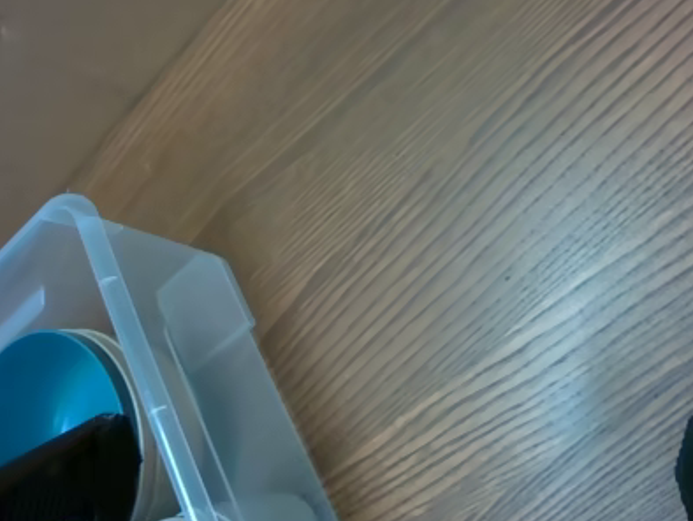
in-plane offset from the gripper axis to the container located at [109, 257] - Left by 17 cm / down by 7 cm.
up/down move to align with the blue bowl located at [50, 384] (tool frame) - Down by 21 cm.
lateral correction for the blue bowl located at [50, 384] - Left by 27 cm.
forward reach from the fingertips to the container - 22 cm.
